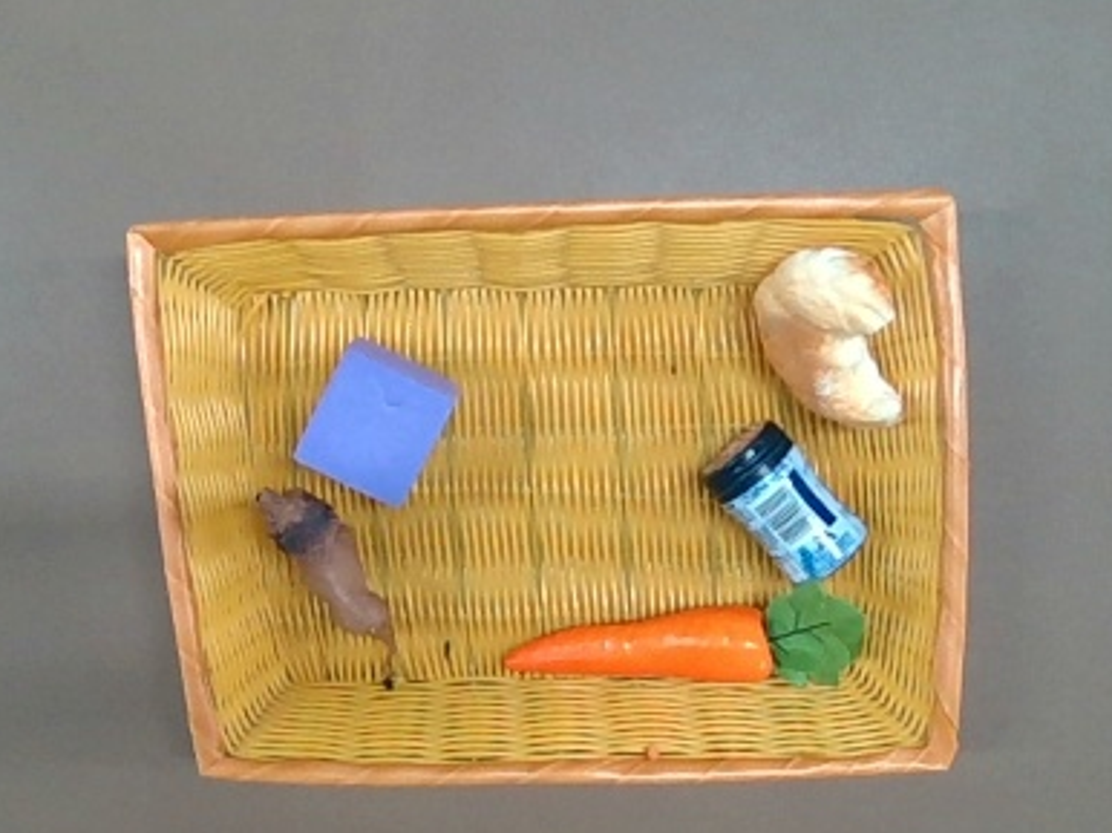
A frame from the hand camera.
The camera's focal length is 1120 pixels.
From a fixed spot the same distance from both, which of the purple cube seen at (381, 413) or the yellow wicker tray seen at (592, 327) would need more zoom to fill the frame?
the purple cube
If a sorter got both items wrong, which would it have put in the 'small' bin: the yellow wicker tray seen at (592, 327) or the purple cube seen at (381, 413)?
the yellow wicker tray
